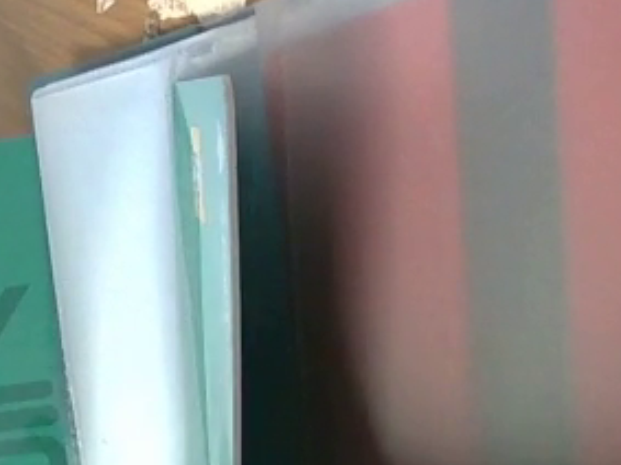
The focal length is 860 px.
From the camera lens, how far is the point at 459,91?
82mm

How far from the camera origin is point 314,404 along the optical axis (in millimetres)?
108

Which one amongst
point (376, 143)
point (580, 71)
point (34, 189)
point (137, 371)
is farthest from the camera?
point (34, 189)

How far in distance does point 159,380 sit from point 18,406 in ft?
0.18

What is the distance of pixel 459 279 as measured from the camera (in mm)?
84

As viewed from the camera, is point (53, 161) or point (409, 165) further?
point (53, 161)

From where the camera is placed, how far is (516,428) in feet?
0.26

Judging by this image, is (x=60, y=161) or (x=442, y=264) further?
(x=60, y=161)

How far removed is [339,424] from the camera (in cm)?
10.3

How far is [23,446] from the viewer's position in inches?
6.63

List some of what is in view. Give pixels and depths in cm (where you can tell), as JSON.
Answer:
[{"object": "red card", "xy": [514, 284], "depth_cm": 7.8}, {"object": "clear sleeves", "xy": [130, 349]}]

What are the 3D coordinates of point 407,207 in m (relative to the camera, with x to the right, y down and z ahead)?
(0.010, -0.003, 0.089)

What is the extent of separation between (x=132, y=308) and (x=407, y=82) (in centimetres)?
6.4

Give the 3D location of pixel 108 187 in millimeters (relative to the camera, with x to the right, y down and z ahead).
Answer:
(-32, -7, 136)

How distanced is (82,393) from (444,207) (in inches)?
3.45

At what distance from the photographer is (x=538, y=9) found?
2.90 inches

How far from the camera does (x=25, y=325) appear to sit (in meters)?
0.17

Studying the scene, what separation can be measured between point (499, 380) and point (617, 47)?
0.103 feet
